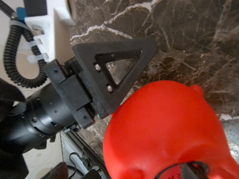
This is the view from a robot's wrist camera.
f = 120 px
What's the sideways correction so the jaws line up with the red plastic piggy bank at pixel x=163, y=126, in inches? 1.1 inches to the right.
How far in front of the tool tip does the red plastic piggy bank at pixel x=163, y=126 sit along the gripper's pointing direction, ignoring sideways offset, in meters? 0.011 meters.
